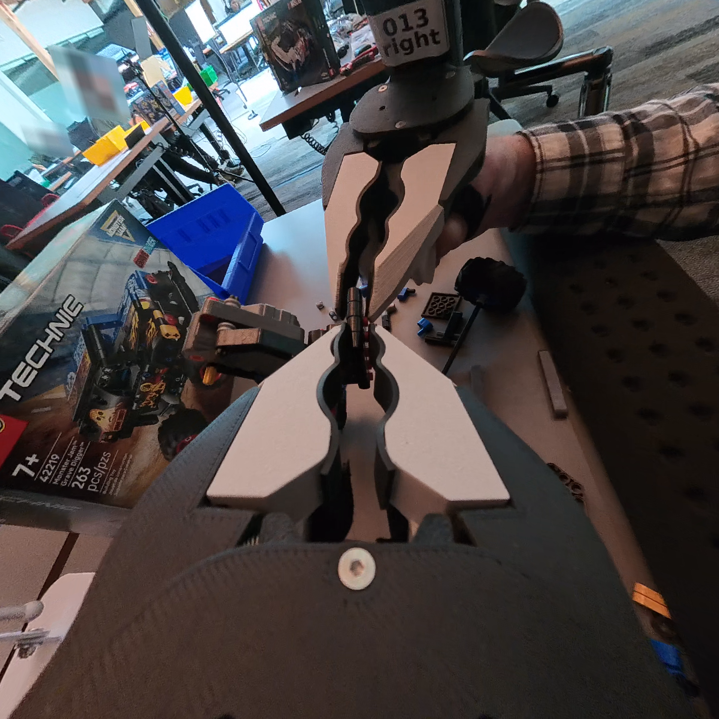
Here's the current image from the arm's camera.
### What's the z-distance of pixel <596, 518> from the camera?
about 176 mm

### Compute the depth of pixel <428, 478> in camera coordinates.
about 67 mm

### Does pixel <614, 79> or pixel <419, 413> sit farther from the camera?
pixel <614, 79>

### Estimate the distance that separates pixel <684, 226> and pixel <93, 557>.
about 610 mm

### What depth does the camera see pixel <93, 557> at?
about 307 mm

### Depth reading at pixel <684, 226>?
about 234 mm

